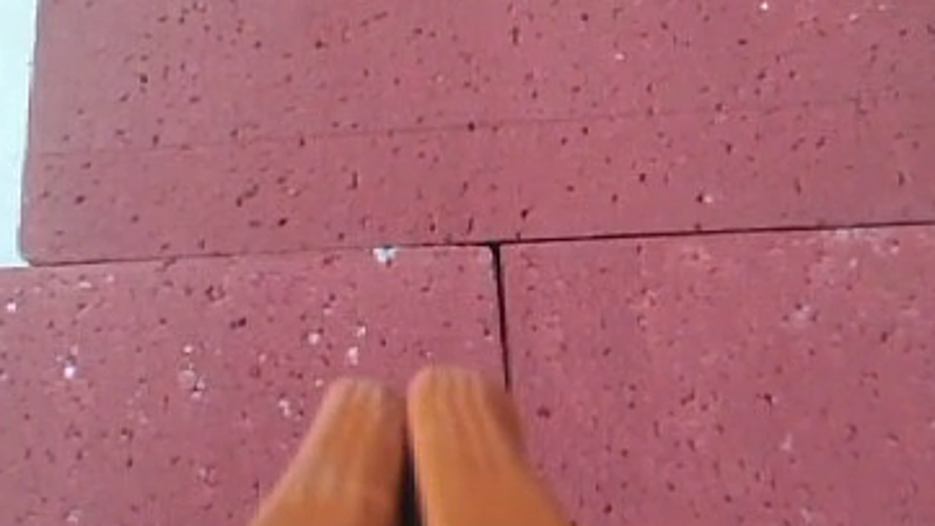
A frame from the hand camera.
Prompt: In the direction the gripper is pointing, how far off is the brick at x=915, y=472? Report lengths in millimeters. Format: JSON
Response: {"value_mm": 114}

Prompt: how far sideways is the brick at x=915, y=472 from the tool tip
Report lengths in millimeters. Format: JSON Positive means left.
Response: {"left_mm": -100}

